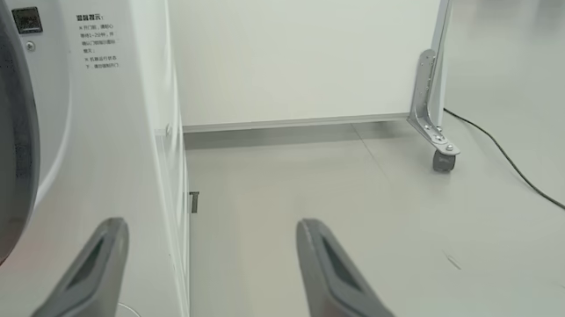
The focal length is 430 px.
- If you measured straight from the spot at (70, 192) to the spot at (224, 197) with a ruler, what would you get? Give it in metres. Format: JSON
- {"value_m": 0.561}
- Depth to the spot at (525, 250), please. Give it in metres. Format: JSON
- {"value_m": 0.829}
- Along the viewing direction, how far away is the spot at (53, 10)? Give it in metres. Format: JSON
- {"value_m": 0.350}
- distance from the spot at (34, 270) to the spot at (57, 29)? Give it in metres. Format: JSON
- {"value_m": 0.272}
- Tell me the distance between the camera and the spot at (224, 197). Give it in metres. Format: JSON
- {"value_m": 0.964}
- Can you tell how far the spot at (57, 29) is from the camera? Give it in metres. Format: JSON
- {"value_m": 0.359}
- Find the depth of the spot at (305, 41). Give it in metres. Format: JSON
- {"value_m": 1.053}
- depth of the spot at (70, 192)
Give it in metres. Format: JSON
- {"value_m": 0.412}
